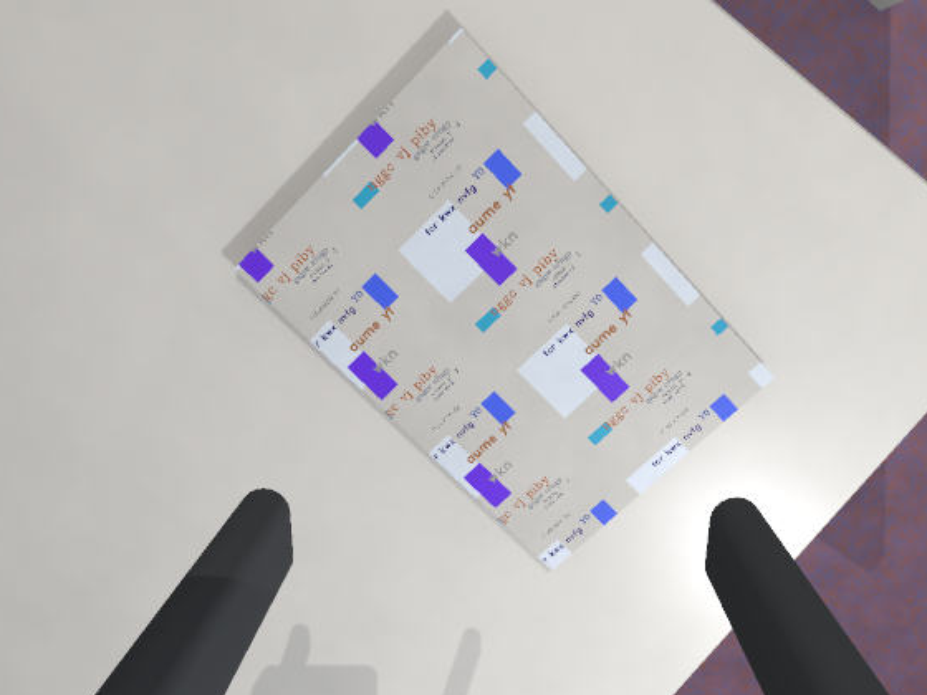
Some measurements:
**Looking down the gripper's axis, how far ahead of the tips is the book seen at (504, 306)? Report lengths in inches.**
10.6

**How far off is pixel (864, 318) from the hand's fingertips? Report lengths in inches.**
13.6

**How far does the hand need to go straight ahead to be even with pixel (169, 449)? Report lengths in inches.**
10.6

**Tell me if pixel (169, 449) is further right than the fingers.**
no

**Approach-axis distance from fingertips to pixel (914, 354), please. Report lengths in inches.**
11.2

